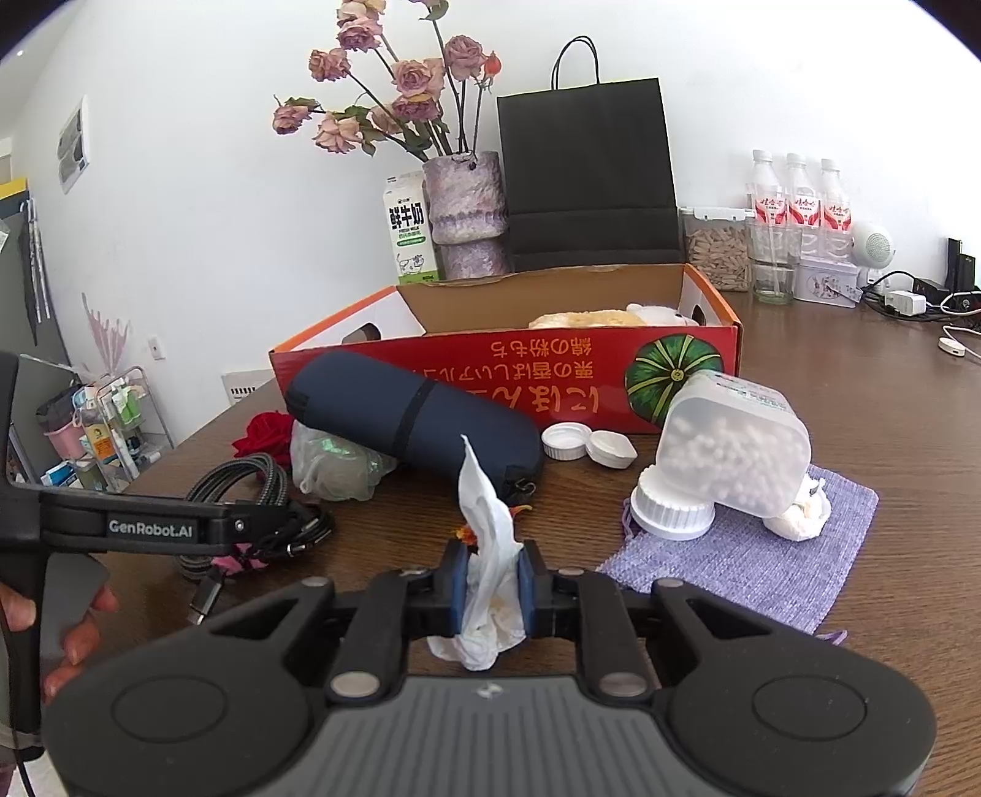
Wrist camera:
In terms of distance to the camera, which is greater: the navy pouch @ (369, 402) or the white tissue @ (809, 513)?
the navy pouch

If you measured the navy pouch @ (369, 402) with a tape, what would you get along its longest side?
13.8 cm

